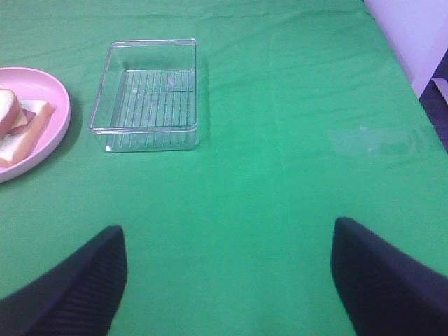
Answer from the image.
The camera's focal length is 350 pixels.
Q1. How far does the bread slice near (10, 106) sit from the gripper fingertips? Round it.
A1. 43 centimeters.

